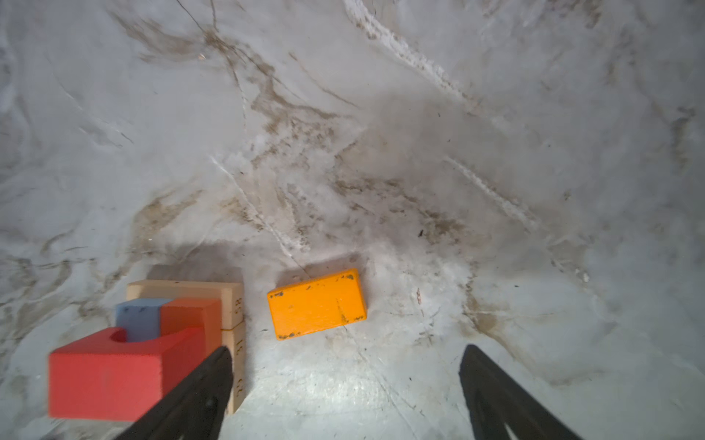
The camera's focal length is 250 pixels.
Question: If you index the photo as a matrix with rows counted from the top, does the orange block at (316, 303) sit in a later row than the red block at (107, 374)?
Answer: no

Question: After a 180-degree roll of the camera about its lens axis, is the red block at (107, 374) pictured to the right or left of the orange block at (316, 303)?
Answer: right

